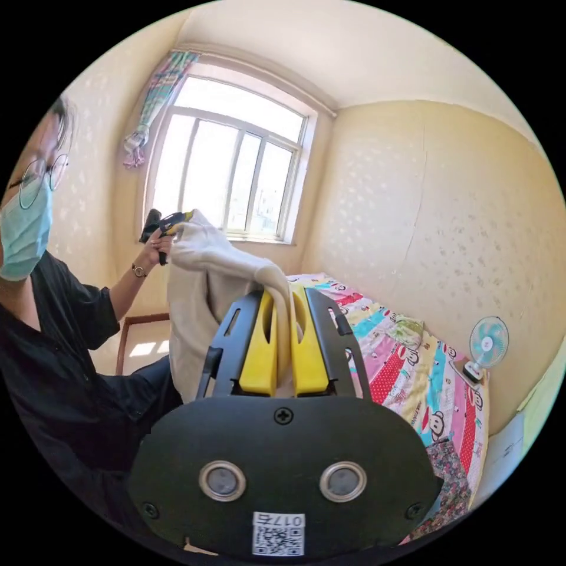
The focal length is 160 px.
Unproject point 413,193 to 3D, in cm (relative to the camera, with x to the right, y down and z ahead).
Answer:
(127.5, -94.7, 116.1)

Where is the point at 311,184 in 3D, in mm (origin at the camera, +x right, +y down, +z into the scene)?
(388, -1531, 2096)

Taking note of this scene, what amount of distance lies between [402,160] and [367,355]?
1.915m

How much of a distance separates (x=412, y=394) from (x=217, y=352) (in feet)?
3.437

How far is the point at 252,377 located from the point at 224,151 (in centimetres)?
234.9

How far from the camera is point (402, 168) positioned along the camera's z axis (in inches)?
45.80

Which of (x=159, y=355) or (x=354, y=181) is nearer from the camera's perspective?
(x=159, y=355)

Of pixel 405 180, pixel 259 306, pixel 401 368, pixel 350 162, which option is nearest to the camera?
pixel 259 306

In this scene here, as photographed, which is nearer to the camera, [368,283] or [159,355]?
[159,355]

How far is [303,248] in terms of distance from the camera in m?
2.559

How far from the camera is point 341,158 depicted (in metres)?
1.749

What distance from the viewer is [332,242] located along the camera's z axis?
6.989 ft

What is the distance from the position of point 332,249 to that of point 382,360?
1614 millimetres

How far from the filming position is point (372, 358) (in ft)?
2.856

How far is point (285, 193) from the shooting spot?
7.205 feet

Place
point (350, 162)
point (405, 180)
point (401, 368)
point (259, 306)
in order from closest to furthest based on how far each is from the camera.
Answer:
1. point (259, 306)
2. point (401, 368)
3. point (405, 180)
4. point (350, 162)

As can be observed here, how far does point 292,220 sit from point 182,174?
1.567m

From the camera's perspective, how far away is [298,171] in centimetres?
205.1

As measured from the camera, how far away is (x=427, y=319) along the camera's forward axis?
47.86 inches

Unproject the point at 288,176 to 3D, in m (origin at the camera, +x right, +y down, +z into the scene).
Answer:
(0.055, -1.667, 2.103)

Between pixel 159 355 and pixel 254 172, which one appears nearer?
pixel 159 355

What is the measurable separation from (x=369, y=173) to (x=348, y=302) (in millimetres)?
1529

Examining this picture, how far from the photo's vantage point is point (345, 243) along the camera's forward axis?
195.5 centimetres
